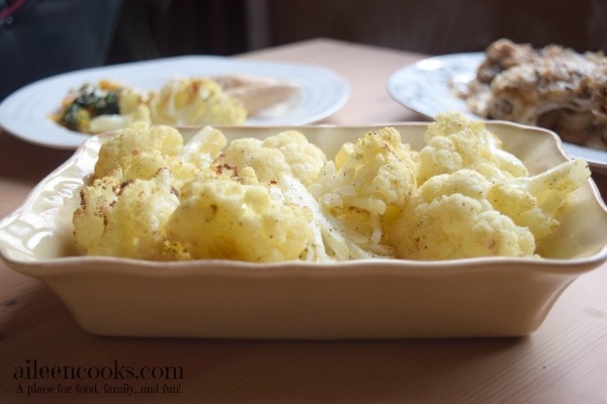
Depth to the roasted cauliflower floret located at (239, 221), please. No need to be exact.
Roughly 16in.
